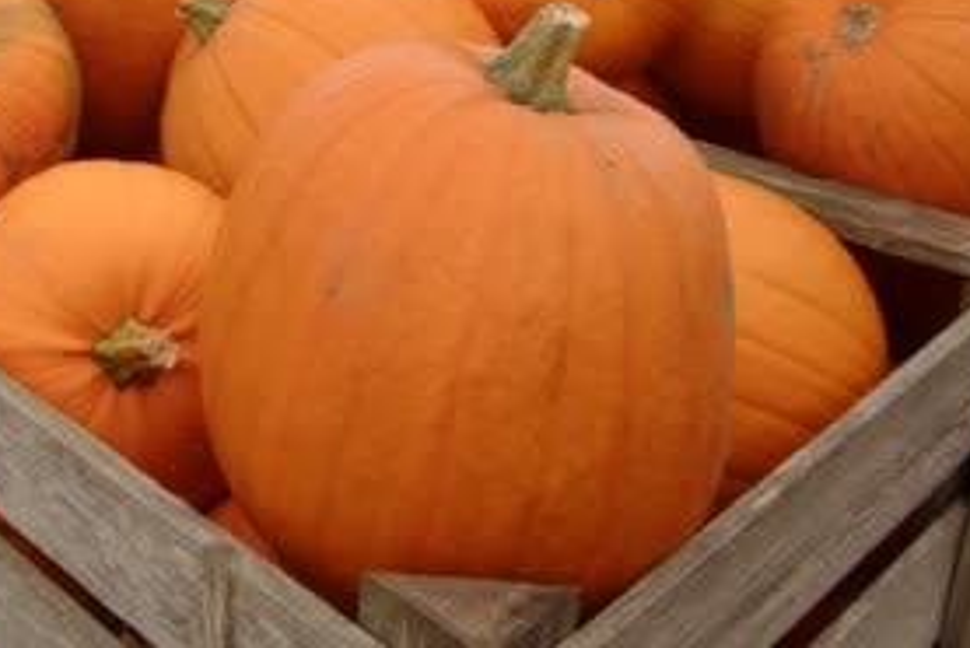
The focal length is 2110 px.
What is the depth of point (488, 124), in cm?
135.9
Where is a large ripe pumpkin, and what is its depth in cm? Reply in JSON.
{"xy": [470, 320], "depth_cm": 129.2}
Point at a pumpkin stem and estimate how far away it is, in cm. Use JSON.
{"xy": [541, 57], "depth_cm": 138.0}
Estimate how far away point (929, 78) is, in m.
1.75
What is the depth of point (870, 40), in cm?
180.5
